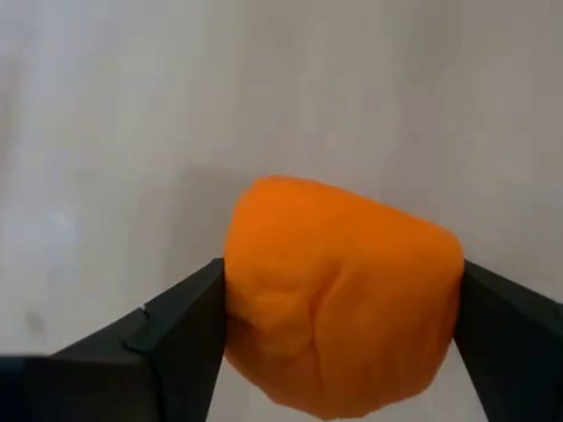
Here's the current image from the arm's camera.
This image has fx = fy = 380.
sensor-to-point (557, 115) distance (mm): 139
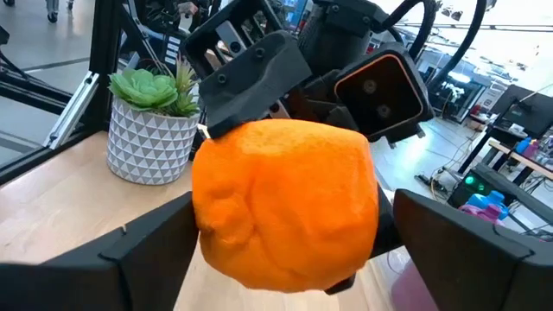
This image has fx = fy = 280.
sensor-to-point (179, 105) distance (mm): 438
